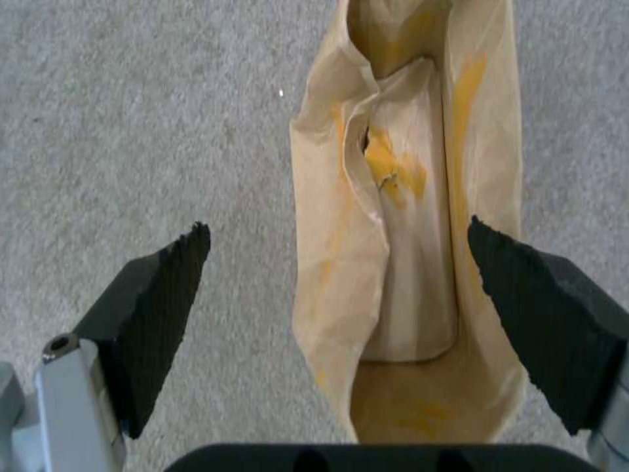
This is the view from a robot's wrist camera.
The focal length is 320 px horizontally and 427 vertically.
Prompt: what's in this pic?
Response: A crumpled brown paper bag with yellow-orange smears lies on a grey speckled surface, with dark gripper fingers on either side.

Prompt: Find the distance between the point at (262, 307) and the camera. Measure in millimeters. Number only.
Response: 196

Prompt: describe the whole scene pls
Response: A stained, creased brown paper bag lies on a grey, carpet-like surface, with its folded base showing and a small tear in it. Two black gripper fingers on grey mounts come in from the left and right, and a dark curved part shows at the bottom edge. The surface around the bag is mostly bare.

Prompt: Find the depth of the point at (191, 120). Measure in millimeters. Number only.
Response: 217

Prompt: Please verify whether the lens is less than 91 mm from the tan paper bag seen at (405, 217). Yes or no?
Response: no

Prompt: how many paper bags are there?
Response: Just one.

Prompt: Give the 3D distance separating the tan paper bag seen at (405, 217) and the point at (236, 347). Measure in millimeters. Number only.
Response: 117

